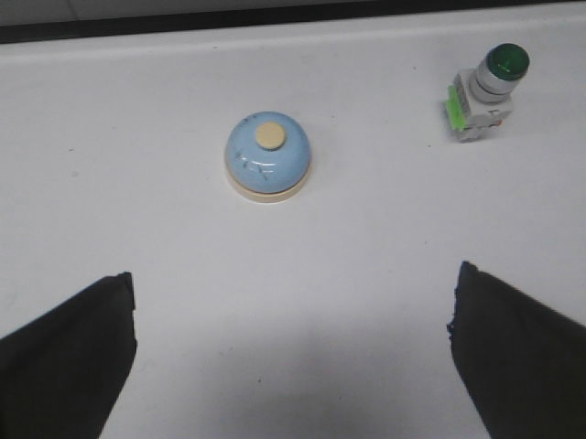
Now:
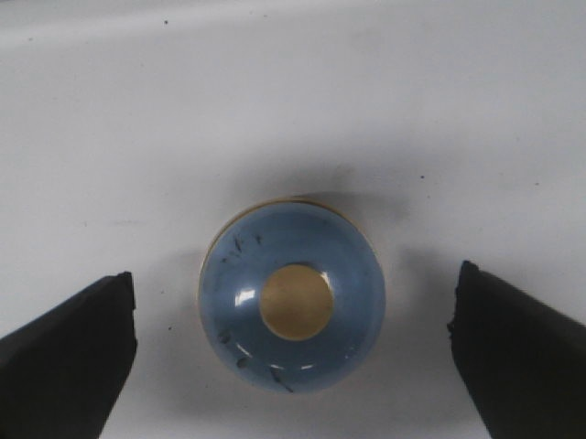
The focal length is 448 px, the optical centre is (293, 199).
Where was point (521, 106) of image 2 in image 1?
[380, 87]
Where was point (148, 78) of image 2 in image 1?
[202, 70]
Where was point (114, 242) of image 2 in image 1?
[181, 139]
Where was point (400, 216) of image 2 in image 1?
[322, 132]
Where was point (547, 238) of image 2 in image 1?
[393, 144]
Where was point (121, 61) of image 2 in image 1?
[189, 62]
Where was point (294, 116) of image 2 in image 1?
[272, 88]
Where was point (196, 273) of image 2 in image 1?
[221, 154]
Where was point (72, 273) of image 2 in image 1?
[160, 152]
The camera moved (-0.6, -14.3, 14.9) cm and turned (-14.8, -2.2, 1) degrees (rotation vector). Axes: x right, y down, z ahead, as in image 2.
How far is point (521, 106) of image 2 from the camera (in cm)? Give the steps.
Match in image 1: (380, 87)
Lens distortion: small
Corrected for the turn = (380, 87) rotated by (14.8, 2.2, -1) degrees = (405, -51)
Shift in y = -51 − 106 = -157 px
Pixels from centre = -51 − 199 = -250 px
Depth = (focal length × move down − pixels from centre × move ahead) / shift = (448 × (-14.3) − (-250) × 14.9) / (-157) = (-6406.4 − (-3725)) / (-157) = -2681.4 / (-157) = 17.1 cm
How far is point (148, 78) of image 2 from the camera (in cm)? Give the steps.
Match in image 1: (202, 70)
Lens distortion: small
Corrected for the turn = (202, 70) rotated by (14.8, 2.2, -1) degrees = (207, -65)
Shift in y = -65 − 78 = -143 px
Pixels from centre = -65 − 199 = -264 px
Depth = (focal length × move down − pixels from centre × move ahead) / shift = (448 × (-14.3) − (-264) × 14.9) / (-143) = (-6406.4 − (-3933.6)) / (-143) = -2472.8 / (-143) = 17.3 cm
